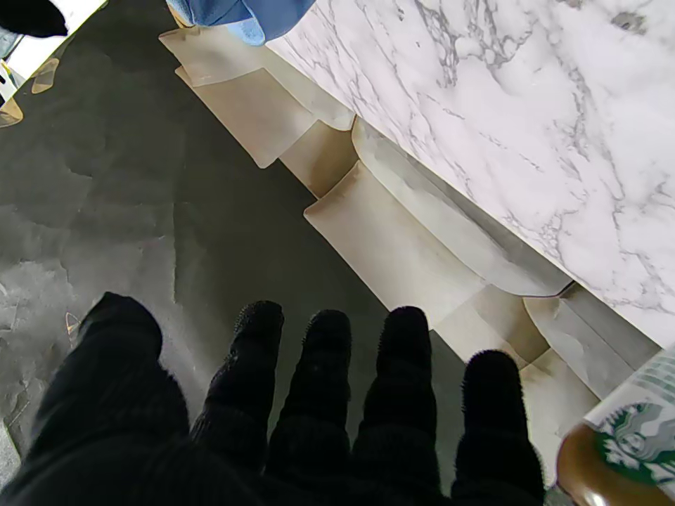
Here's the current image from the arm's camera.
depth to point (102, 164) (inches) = 31.0
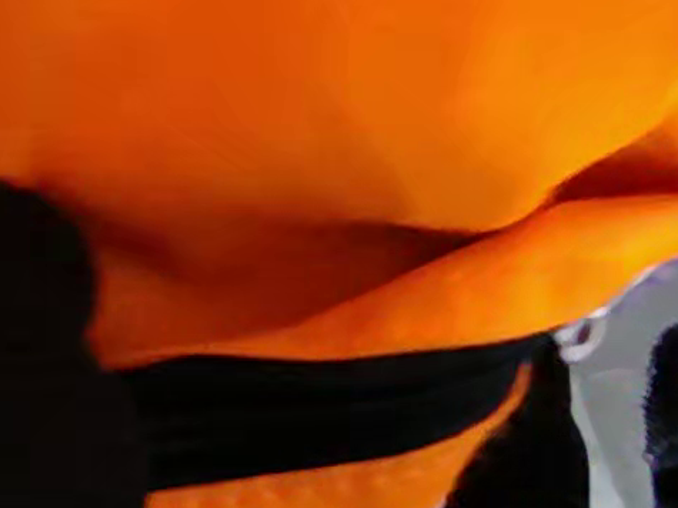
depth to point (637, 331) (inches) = 25.0
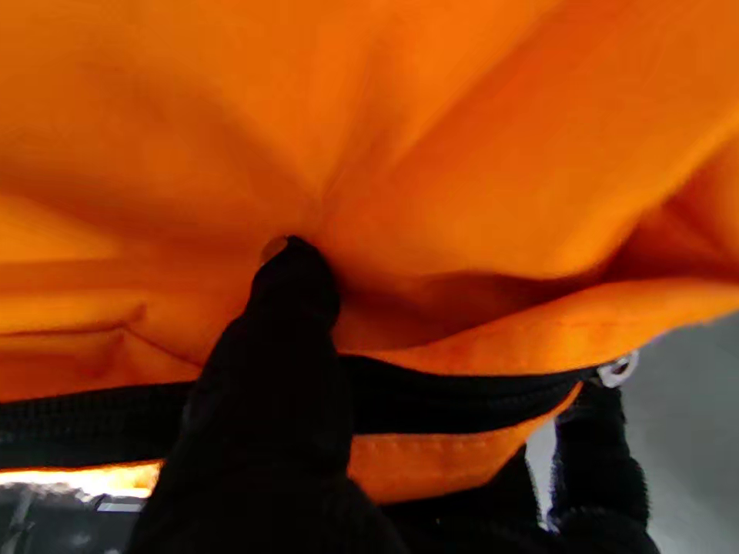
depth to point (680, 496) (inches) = 17.2
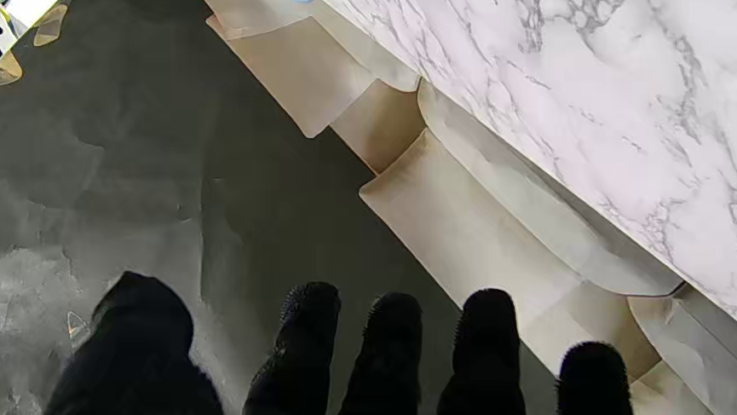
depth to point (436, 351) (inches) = 25.1
